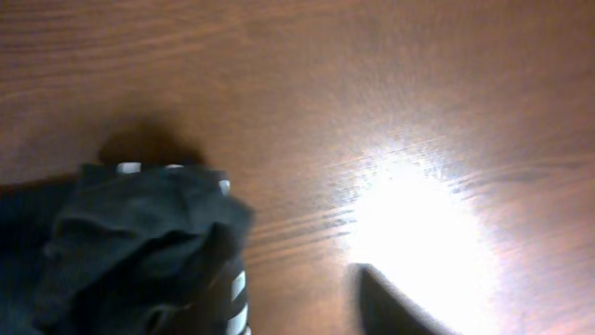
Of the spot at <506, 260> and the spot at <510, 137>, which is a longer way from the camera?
spot at <506, 260>
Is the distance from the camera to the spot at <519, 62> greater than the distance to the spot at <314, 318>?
No.
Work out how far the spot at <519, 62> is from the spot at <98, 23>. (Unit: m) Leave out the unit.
0.30
